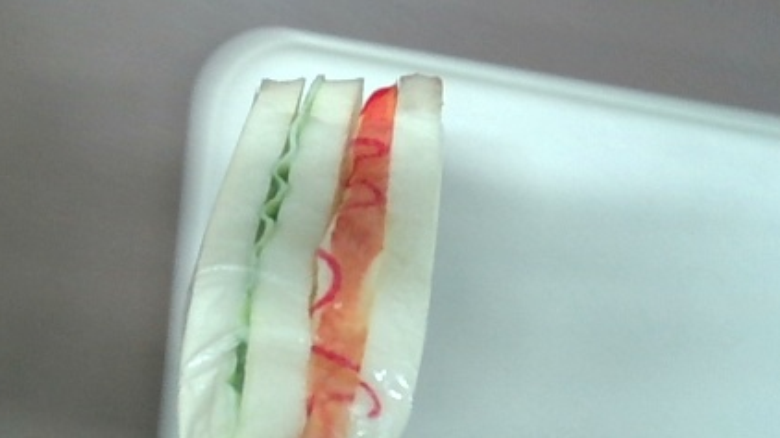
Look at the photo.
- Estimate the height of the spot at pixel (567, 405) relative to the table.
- 0.0 inches
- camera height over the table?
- 11.7 inches
